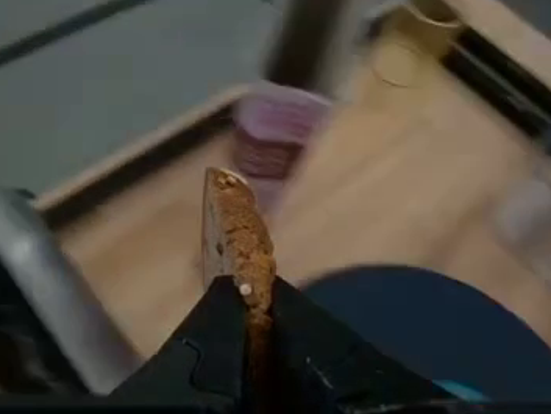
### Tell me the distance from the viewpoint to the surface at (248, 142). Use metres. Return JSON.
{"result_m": 0.30}

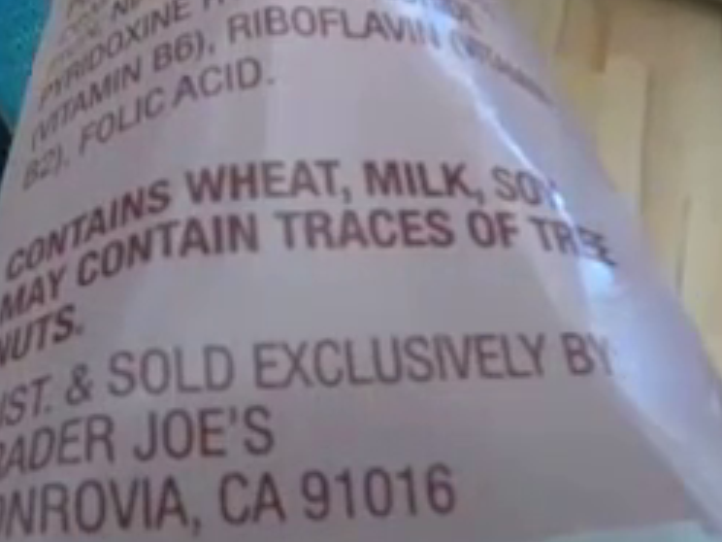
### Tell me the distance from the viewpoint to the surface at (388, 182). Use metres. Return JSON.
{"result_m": 0.07}

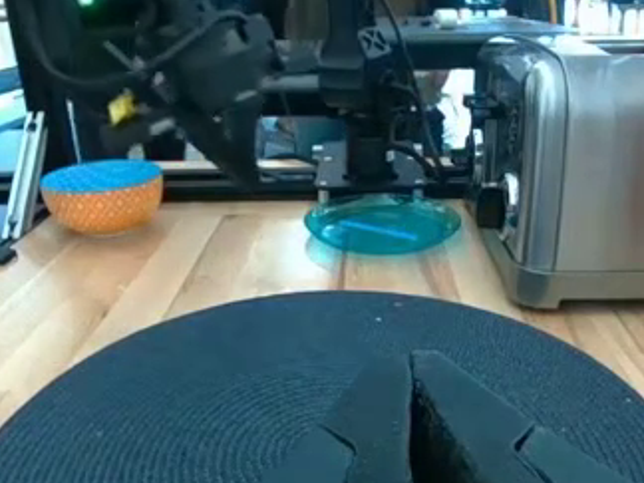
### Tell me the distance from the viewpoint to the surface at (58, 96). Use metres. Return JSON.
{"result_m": 0.72}

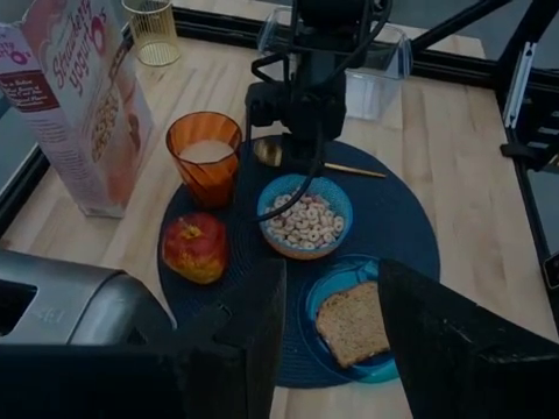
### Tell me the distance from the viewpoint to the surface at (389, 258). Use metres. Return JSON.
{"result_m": 0.51}

